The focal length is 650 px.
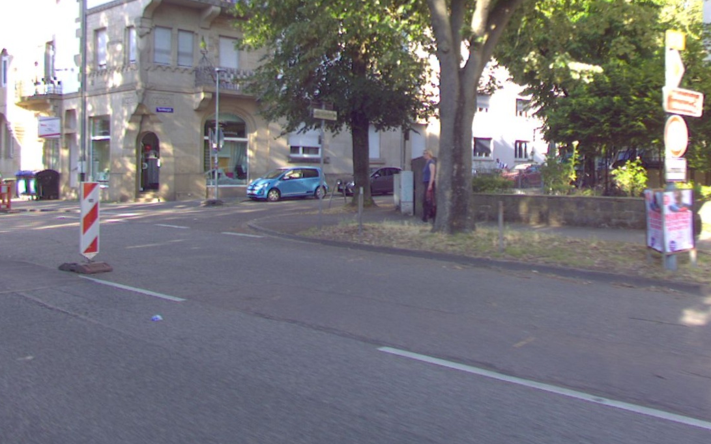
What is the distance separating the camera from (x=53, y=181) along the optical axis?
32.3 metres

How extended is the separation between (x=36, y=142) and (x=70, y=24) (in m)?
5.63

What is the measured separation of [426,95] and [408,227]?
6.92 meters

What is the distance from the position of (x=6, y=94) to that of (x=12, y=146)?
9.19ft

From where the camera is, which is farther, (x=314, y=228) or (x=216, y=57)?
(x=216, y=57)

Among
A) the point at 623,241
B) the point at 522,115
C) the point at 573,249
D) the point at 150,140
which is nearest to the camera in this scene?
the point at 573,249

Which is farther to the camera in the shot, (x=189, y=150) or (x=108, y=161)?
(x=108, y=161)

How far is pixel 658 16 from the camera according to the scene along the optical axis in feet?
49.4

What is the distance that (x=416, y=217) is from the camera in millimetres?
17780

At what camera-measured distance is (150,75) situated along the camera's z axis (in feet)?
90.9

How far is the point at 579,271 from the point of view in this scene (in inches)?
382

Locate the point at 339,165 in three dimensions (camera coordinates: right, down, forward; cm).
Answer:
(-80, -294, 3438)

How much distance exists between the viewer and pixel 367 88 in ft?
63.7

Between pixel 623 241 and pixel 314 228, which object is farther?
pixel 314 228

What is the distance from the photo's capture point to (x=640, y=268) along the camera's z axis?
9.80 metres

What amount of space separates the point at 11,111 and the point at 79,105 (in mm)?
6429

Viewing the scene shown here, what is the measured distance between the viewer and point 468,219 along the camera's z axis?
42.1 feet

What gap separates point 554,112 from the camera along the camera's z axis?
1140 inches

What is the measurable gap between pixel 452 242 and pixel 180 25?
2022 centimetres

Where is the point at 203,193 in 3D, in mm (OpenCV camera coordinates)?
(-6686, -1268, 29596)

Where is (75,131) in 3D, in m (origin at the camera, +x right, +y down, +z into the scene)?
(-13.53, -4.34, 32.68)

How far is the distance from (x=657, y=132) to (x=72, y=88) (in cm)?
2590

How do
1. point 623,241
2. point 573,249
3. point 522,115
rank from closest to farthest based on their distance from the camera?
point 573,249 → point 623,241 → point 522,115
